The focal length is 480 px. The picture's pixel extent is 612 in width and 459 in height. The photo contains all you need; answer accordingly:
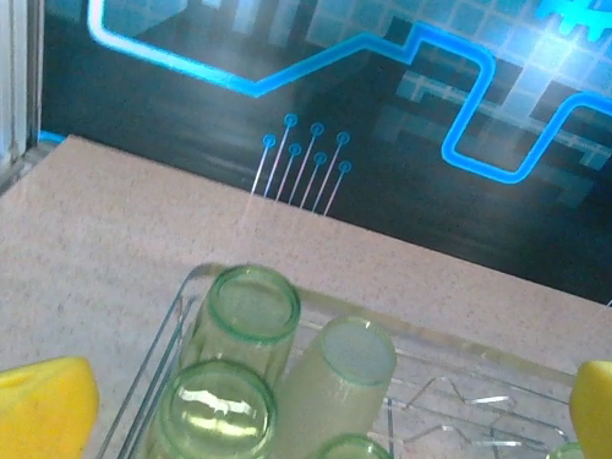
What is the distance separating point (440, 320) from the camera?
605mm

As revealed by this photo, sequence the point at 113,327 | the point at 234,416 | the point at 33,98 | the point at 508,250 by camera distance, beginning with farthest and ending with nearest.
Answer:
the point at 508,250, the point at 33,98, the point at 113,327, the point at 234,416

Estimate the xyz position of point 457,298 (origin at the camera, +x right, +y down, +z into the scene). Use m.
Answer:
(0.209, 0.094, 0.655)

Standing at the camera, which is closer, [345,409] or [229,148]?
[345,409]

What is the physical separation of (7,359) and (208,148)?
1.169 feet

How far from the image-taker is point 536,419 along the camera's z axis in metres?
0.528

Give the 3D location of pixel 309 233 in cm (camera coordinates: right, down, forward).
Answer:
(0.5, 0.4, 66.0)

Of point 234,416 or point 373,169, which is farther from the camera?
point 373,169

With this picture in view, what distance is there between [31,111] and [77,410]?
65.2cm

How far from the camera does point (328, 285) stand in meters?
0.590

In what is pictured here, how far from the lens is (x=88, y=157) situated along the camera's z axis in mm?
633

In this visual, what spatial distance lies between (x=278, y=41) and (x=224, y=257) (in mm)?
269

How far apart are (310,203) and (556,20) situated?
0.389 meters

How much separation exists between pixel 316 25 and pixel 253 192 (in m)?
0.249

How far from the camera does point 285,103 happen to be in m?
0.614

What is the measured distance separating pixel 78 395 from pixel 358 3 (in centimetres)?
54.4

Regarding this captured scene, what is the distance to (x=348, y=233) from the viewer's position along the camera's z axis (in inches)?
27.16

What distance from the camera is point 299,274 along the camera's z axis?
0.589 meters

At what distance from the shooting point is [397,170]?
65.7 cm

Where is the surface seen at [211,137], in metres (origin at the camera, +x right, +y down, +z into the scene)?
(-0.128, -0.125, 0.649)

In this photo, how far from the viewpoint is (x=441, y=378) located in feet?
1.736

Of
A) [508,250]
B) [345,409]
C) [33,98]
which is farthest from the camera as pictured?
[508,250]
